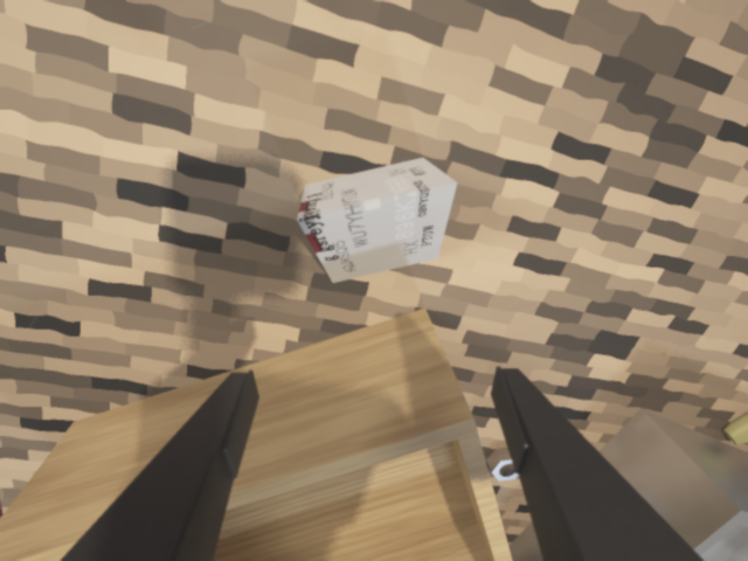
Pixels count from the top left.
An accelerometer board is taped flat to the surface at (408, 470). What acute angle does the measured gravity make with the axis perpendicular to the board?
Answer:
Around 0 degrees
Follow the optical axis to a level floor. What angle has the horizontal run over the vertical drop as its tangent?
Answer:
Around 26 degrees
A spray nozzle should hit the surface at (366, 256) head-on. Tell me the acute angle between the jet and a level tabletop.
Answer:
Around 43 degrees
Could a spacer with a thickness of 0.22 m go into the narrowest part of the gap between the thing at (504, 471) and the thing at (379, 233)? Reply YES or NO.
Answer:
NO
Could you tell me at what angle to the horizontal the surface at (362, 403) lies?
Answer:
Around 90 degrees
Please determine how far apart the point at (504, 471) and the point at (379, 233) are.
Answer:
Around 0.21 m
